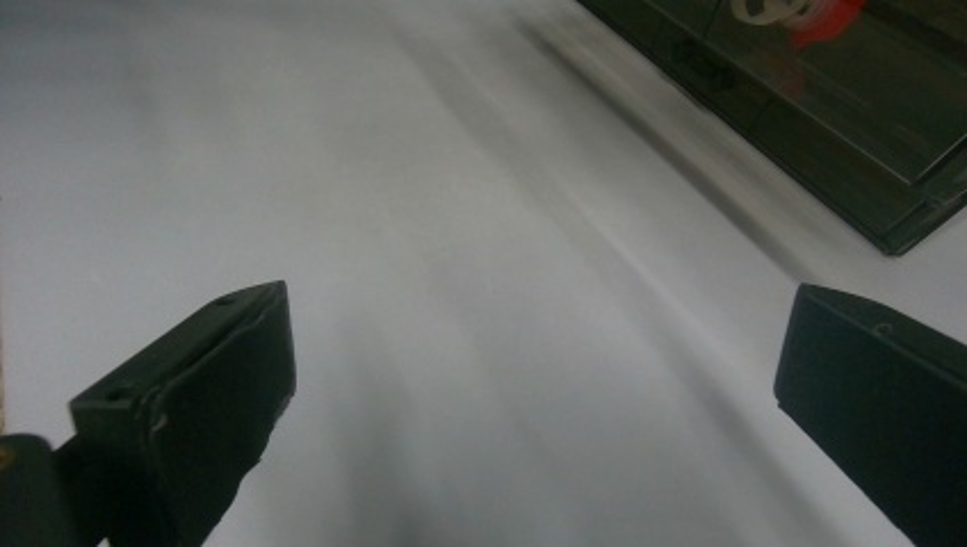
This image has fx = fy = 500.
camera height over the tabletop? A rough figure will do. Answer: It's 15 centimetres up.
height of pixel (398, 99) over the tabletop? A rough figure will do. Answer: It's 0 centimetres up.
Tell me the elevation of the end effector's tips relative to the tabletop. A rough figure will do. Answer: I'd estimate 5 centimetres.
